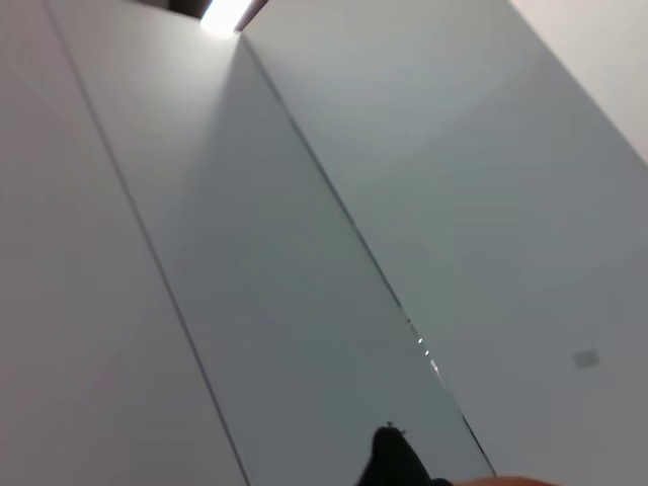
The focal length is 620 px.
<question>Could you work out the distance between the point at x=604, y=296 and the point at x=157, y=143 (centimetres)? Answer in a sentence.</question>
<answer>My estimate is 62.7 centimetres.</answer>
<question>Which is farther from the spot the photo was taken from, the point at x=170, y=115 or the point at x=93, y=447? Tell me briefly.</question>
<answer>Looks like the point at x=170, y=115.</answer>
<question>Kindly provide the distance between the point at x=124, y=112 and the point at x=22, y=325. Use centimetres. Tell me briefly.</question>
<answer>Roughly 35.2 centimetres in a straight line.</answer>
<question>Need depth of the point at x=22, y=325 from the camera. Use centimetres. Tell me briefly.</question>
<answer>58.6 centimetres or so.</answer>
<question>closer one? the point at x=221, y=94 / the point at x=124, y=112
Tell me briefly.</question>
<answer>The point at x=124, y=112, by the look of it.</answer>
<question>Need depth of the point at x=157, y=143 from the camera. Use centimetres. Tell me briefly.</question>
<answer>Maybe 84.1 centimetres.</answer>
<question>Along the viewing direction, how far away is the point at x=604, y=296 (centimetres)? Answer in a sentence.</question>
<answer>I'd estimate 81.1 centimetres.</answer>
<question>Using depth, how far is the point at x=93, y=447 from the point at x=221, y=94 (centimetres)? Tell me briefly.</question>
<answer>Somewhere around 61.8 centimetres.</answer>
